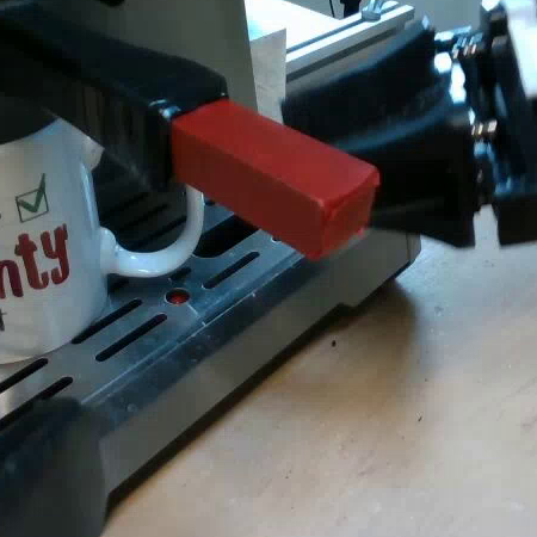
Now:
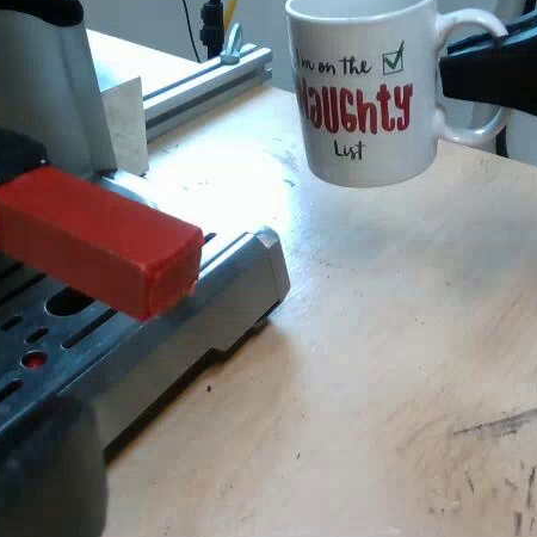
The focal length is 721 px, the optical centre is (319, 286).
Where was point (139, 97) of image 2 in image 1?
[282, 49]
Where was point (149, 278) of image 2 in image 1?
[326, 215]
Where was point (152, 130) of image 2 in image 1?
[290, 84]
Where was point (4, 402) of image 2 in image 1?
[148, 334]
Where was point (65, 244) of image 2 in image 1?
[243, 175]
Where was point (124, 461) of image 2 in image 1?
[250, 403]
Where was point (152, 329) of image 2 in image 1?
[287, 278]
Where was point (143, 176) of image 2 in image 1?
hidden
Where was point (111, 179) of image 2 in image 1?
hidden
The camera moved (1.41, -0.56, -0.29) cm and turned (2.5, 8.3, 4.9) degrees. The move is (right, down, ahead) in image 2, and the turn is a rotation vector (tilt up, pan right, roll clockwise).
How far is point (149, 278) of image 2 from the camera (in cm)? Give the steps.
Match in image 1: (326, 215)
Lens distortion: small
Corrected for the turn = (326, 215) rotated by (-2.5, -8.3, -4.9) degrees = (216, 250)
Parallax in x = 216 − 149 = 67 px
Pixels from centre = 216 − 319 = -103 px
Depth = (focal length × move right − pixels from centre × move ahead) / parallax = (721 × 1.41 − (-103) × (-0.29)) / 67 = (1016.61 − 29.87) / 67 = 986.74 / 67 = 14.7 cm
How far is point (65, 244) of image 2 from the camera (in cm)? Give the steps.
Match in image 1: (243, 175)
Lens distortion: small
Corrected for the turn = (243, 175) rotated by (-2.5, -8.3, -4.9) degrees = (128, 216)
Parallax in x = 128 − 65 = 63 px
Pixels from centre = 128 − 319 = -191 px
Depth = (focal length × move right − pixels from centre × move ahead) / parallax = (721 × 1.41 − (-191) × (-0.29)) / 63 = (1016.61 − 55.39) / 63 = 961.22 / 63 = 15.3 cm
